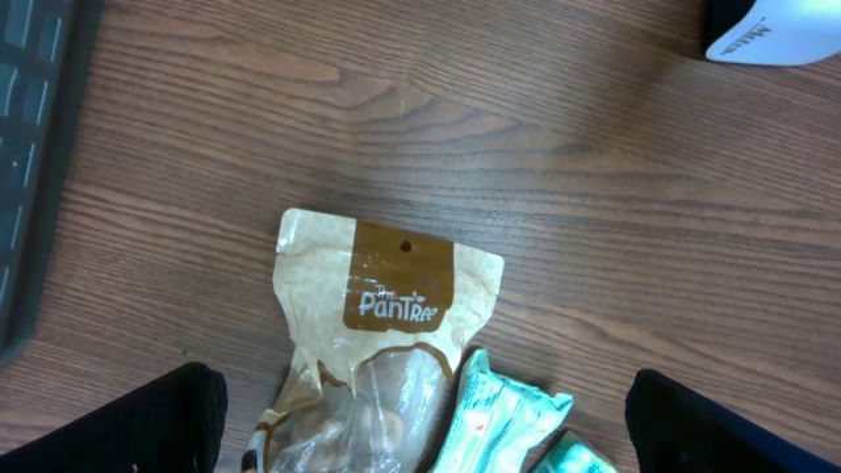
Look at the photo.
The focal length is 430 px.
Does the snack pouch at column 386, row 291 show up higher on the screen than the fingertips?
Yes.
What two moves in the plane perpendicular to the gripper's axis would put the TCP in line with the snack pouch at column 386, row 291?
The gripper should go 20 millimetres to the left and 67 millimetres down.
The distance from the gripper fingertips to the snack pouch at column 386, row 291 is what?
Looks like 158 millimetres.
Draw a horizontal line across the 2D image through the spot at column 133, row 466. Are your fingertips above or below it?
The fingertips appear above the spot at column 133, row 466 in the 2D image.
